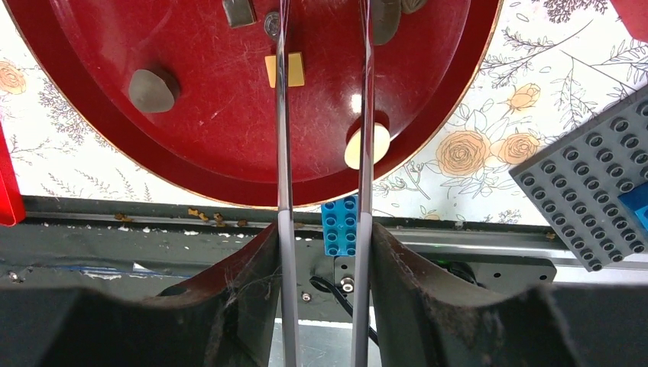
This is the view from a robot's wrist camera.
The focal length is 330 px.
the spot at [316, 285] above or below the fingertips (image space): below
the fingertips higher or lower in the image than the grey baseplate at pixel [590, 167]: lower
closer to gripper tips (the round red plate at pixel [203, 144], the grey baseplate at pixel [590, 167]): round red plate
